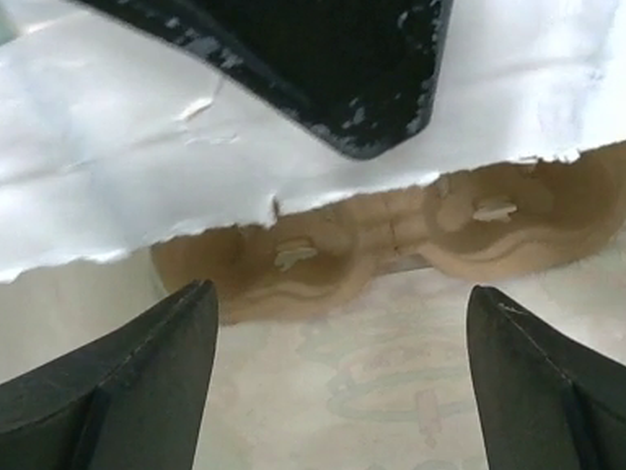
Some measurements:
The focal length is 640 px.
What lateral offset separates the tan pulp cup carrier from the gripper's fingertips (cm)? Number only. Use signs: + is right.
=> 6.7
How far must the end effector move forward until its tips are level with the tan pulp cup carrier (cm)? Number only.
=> 10.3
